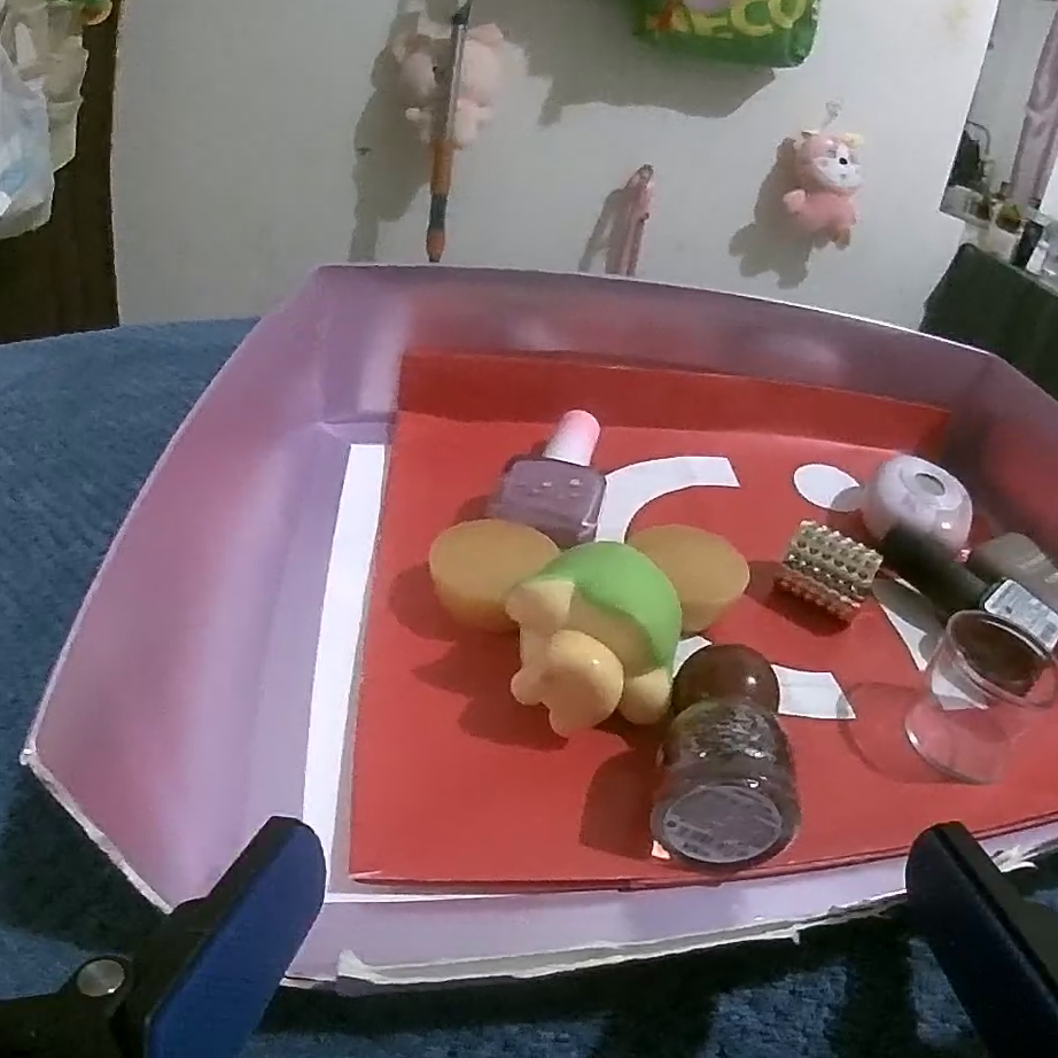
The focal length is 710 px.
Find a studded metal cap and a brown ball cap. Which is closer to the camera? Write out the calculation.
Studded metal cap: pixel (831, 570), depth: about 21.8 cm
Brown ball cap: pixel (729, 675), depth: about 16.2 cm
Depths: 16.2 < 21.8
Closer: brown ball cap
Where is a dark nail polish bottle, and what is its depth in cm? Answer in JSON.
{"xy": [963, 582], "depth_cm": 22.3}
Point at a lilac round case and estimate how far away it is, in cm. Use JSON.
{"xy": [917, 502], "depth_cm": 25.0}
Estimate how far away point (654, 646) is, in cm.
16.0
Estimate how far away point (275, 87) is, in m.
0.908
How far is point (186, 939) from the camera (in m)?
0.068
